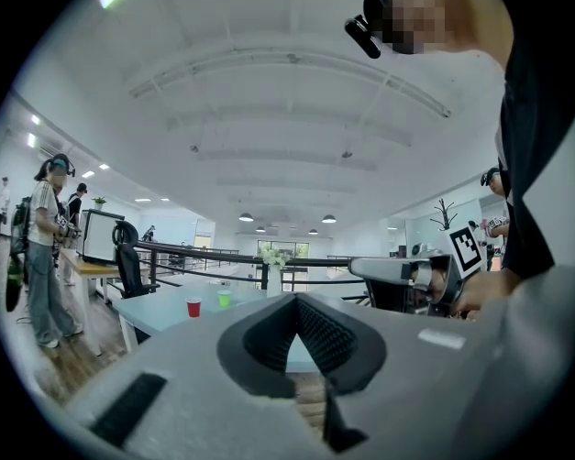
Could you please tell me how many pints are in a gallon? Eight pints
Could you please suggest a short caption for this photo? Gripper's view of a bright, open workspace
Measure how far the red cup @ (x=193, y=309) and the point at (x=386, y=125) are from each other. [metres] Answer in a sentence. The estimated distance from the point at (x=386, y=125) to the red cup @ (x=193, y=309) is 3.79 m.
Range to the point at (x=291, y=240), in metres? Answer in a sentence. The camera sees the point at (x=291, y=240) at a depth of 6.78 m.
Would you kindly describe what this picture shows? A wide-angle view from a gripper shows a bright white room with a pale blue table holding cups and flowers, dark railings behind it, and several people standing around.
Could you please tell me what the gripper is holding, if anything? The gripper doesn't appear to be holding anything.
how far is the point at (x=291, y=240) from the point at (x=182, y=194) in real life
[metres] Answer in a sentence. The Euclidean distance from the point at (x=182, y=194) to the point at (x=291, y=240) measures 4.89 m.
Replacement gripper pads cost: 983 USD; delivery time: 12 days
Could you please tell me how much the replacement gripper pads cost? The replacement gripper pads cost 983 USD.
